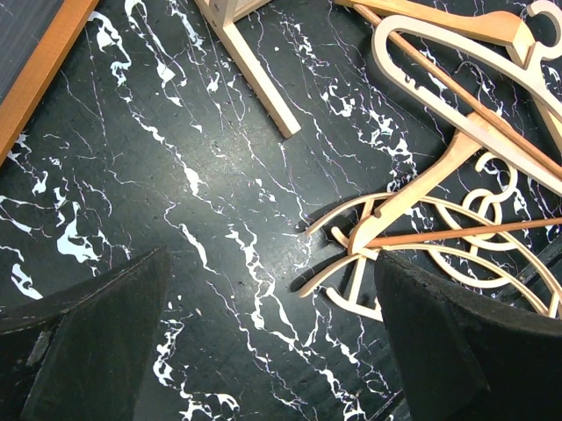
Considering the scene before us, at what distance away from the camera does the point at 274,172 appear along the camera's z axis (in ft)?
1.22

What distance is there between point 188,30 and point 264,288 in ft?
0.91

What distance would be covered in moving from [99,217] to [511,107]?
52.7cm

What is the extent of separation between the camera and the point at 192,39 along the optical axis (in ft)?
1.15

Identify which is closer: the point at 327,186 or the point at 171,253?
the point at 171,253

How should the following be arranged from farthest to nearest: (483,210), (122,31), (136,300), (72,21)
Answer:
(483,210) > (122,31) > (72,21) > (136,300)

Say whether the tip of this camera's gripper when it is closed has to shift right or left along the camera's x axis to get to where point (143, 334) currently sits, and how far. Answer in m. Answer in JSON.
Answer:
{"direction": "left", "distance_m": 0.044}

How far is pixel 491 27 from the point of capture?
433 mm

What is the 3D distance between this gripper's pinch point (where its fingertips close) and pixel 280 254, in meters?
0.23

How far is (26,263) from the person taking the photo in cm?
30.9

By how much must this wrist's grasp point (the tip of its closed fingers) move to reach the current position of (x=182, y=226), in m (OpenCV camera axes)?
(-0.091, -0.005, 0.197)

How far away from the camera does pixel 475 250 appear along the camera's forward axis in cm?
43.3

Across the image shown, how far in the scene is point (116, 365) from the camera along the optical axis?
100 millimetres

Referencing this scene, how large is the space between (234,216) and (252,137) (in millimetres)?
86

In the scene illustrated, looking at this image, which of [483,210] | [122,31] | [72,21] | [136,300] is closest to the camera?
[136,300]

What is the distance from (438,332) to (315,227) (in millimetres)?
267

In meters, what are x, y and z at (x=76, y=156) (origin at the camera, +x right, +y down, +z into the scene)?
(-0.186, -0.053, 0.320)

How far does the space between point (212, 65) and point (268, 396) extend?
0.36m

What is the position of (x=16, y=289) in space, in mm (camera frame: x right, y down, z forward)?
(-233, 70, 307)

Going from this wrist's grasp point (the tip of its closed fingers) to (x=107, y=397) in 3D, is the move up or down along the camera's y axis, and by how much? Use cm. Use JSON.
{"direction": "down", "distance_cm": 3.3}

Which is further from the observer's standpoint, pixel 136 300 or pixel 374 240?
pixel 374 240

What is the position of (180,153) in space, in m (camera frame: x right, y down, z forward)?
(-0.095, -0.060, 0.346)

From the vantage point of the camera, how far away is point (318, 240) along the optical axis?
0.39m

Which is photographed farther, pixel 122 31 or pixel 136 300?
pixel 122 31

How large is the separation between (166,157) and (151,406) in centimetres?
24.8

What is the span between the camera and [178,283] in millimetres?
345

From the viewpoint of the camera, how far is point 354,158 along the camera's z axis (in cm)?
39.8
